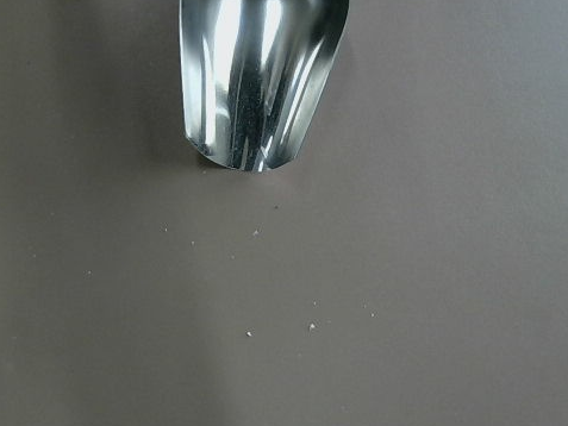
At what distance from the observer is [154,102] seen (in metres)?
0.344

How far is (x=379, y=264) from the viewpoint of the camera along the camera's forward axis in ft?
1.138

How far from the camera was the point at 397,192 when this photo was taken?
346mm

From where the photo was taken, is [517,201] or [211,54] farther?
[517,201]

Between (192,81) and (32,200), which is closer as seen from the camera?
(192,81)

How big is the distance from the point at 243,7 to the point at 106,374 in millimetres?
239

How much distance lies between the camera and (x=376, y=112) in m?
0.346

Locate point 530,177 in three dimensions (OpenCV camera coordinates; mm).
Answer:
(155, -22, 347)

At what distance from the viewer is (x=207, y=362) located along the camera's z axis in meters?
0.346

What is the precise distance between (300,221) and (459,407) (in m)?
0.150

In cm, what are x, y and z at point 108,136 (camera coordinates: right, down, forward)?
(-11.0, -4.8, 34.4)

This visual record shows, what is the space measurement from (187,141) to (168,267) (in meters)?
0.080

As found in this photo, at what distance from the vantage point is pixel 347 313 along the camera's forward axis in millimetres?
347

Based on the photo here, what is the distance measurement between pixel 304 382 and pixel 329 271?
0.229 feet

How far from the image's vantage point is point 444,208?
0.347 metres

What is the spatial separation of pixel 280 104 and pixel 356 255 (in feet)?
0.345

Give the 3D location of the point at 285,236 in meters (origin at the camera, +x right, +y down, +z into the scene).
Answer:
(0.001, 0.014, 0.346)

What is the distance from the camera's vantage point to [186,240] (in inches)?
13.59

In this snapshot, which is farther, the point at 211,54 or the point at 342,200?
the point at 342,200

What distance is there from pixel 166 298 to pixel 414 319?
0.155 metres

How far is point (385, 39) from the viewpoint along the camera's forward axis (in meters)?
0.345
